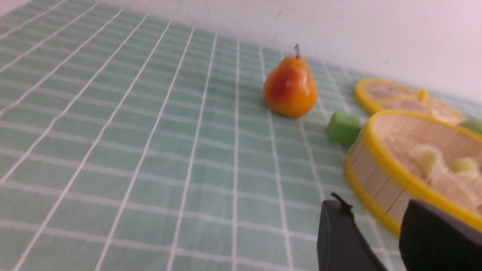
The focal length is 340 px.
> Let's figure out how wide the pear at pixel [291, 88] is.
7.2cm.
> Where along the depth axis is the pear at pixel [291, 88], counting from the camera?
43.3cm.
